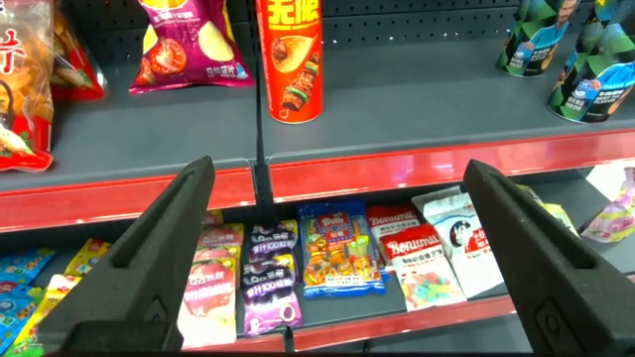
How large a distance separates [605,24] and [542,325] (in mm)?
422

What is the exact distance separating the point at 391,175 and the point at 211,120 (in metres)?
0.222

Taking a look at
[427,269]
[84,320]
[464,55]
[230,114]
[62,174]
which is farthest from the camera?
[427,269]

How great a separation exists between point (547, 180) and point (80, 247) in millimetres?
1235

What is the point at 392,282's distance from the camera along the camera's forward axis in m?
0.670

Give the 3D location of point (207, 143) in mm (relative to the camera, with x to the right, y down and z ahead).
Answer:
(-119, -44, 352)

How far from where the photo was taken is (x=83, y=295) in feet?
0.231

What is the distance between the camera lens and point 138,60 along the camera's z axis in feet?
1.727

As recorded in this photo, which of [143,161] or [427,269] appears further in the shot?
[427,269]

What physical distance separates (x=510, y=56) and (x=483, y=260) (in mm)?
422

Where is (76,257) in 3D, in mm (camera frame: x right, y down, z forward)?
(-572, 173, 766)

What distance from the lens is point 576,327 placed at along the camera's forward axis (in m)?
0.075

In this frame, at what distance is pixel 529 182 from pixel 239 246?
782 mm

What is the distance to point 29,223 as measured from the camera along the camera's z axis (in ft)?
1.053

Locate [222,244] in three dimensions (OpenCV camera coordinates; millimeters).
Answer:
(-207, 131, 708)

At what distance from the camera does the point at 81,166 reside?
32.9 cm

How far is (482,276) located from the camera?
68.2cm

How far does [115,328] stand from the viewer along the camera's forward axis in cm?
6.3

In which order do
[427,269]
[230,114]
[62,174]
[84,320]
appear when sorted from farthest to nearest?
[427,269] > [230,114] > [62,174] > [84,320]

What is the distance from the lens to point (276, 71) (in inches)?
13.57

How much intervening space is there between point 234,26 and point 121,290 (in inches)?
20.69

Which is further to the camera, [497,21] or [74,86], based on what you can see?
[497,21]

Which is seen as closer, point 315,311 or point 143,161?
point 143,161
